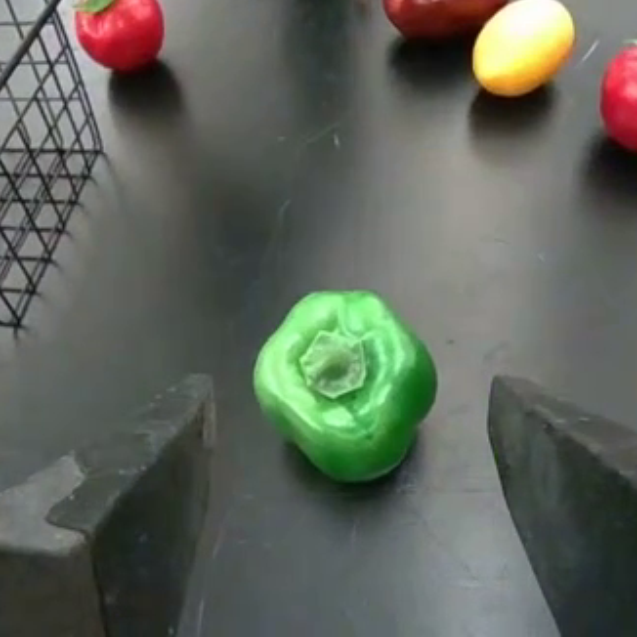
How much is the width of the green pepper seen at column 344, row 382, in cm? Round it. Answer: 8 centimeters
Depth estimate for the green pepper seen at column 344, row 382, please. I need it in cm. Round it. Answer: 26 centimeters
